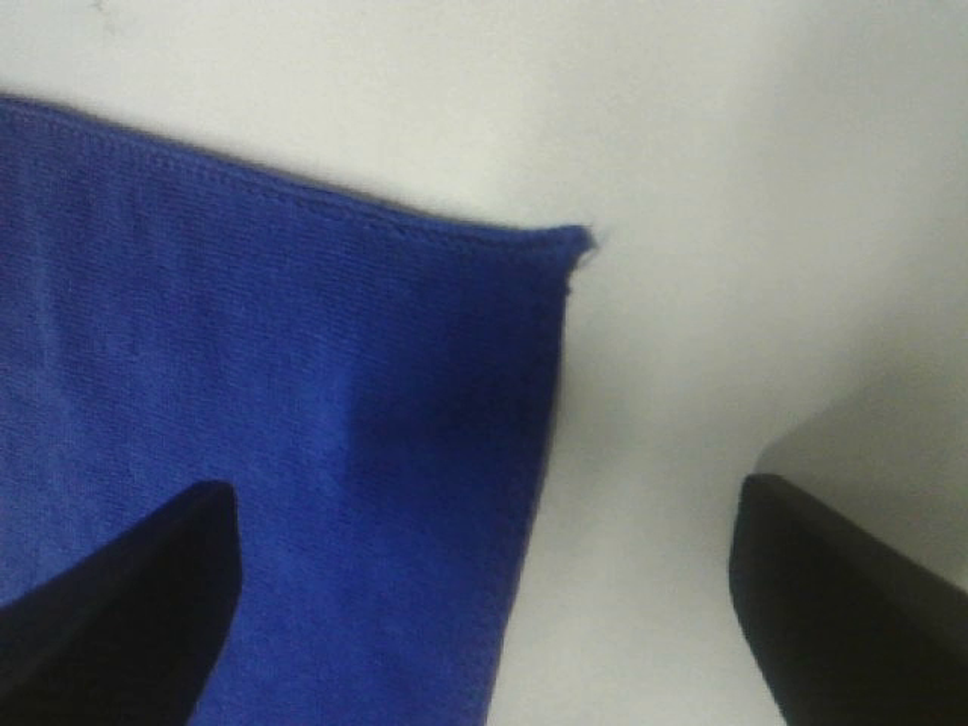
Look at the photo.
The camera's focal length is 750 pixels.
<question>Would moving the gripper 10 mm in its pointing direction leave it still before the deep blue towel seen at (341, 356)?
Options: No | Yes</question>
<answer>Yes</answer>
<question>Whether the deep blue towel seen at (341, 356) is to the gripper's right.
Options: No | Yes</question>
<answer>No</answer>
